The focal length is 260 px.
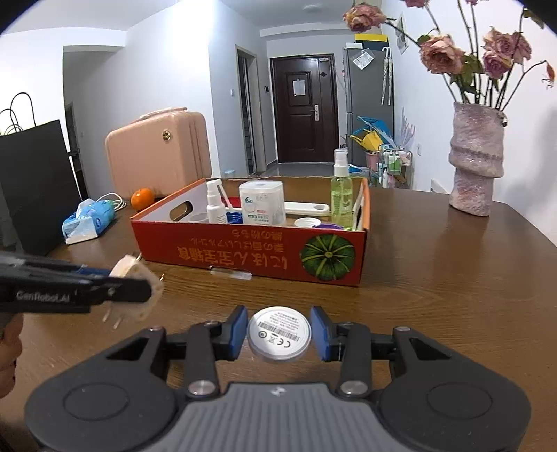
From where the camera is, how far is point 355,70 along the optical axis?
7.432ft

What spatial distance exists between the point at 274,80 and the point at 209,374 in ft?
16.500

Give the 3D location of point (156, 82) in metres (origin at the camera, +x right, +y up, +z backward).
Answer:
(-1.492, 2.035, -2.380)

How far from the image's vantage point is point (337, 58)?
137.07 inches

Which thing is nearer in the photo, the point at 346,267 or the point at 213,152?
the point at 346,267

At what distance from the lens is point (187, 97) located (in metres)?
2.425

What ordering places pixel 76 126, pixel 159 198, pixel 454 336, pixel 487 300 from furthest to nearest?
pixel 76 126 → pixel 159 198 → pixel 487 300 → pixel 454 336

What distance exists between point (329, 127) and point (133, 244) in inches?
177.83

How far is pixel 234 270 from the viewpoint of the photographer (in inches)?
12.79

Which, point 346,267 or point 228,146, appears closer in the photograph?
point 346,267

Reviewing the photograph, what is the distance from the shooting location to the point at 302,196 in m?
0.464

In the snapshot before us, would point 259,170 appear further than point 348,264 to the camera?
Yes

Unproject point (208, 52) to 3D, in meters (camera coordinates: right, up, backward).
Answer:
(-0.780, 2.176, -2.140)

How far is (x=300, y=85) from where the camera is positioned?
12.899 feet

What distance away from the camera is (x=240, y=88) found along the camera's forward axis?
9.951 feet

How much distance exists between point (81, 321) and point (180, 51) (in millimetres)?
3160

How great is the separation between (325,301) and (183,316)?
0.495 feet

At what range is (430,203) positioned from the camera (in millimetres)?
505

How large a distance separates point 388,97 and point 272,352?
3.062 metres

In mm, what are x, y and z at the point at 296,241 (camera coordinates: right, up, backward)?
(17, 9, -267)

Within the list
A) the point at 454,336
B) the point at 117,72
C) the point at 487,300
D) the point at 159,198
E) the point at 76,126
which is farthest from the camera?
the point at 76,126

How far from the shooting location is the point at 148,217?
36.2 centimetres

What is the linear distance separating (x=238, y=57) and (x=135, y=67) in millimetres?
1401
